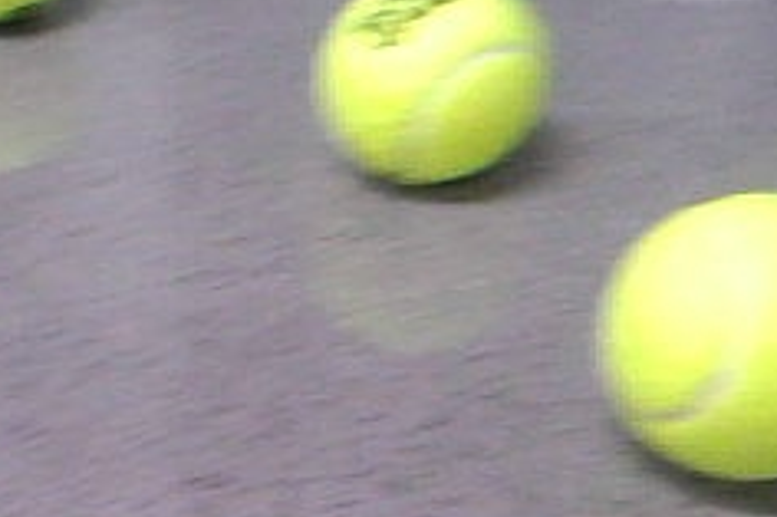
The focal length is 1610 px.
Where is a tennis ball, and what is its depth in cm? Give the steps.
Position in the image: (765, 311)
Endpoints: (757, 195), (757, 479)
Size in pixels = 479 - 195 = 284 px
Real size ≈ 6.2 cm
Depth = focal length · real size / size in pixels = 1610 · 6.2 / 284 = 35.1 cm
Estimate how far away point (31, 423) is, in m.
0.402
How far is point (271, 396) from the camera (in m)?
0.407
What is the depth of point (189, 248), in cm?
47.3
